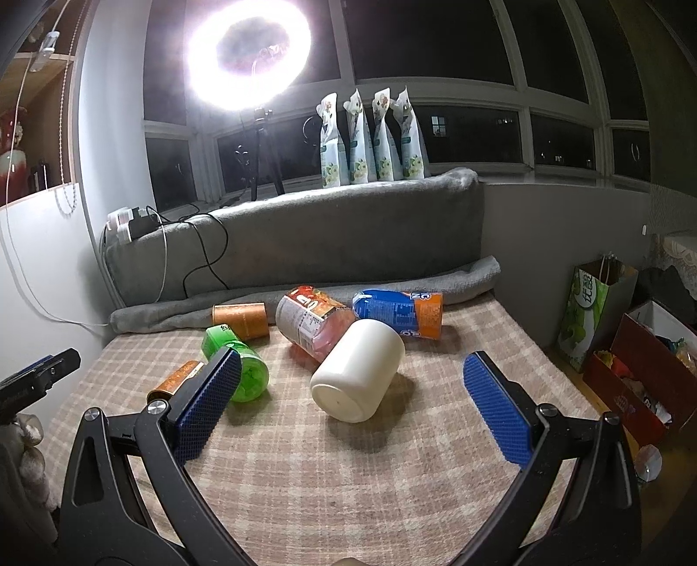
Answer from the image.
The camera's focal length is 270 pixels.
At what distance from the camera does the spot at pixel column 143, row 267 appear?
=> Approximately 46.1 centimetres.
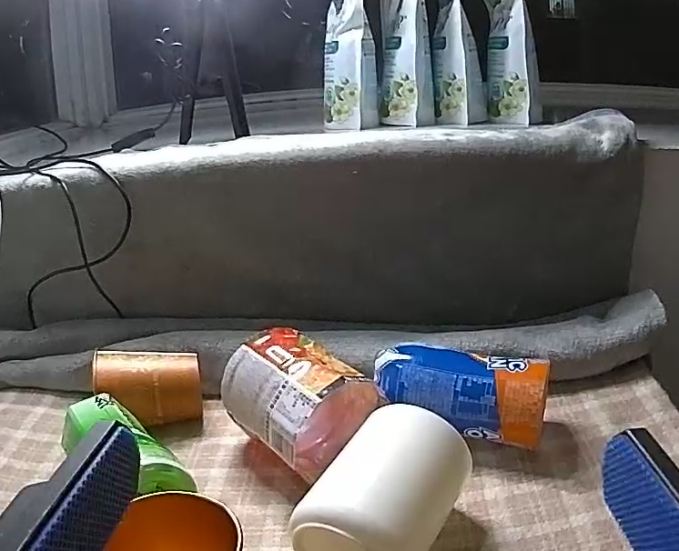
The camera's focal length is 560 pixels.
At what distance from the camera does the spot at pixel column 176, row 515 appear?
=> Approximately 24.2 centimetres.
